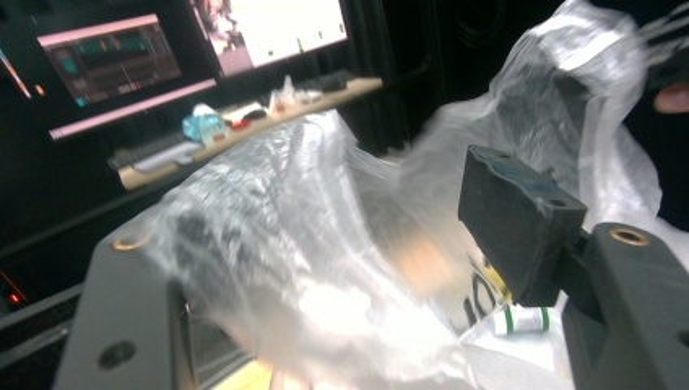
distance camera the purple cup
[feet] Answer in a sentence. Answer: The camera can't see the purple cup from here.
I'd like the distance from the camera to pixel (304, 111). [feet] Tell me briefly. Answer: Depth: 4.1 feet.
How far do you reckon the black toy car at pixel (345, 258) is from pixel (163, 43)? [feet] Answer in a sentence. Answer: I'd need a view that shows the black toy car, and this one doesn't.
Between pixel (220, 106) and pixel (494, 340), which is nearer the lens? Answer in a sentence. Answer: Pixel (494, 340) sits closer.
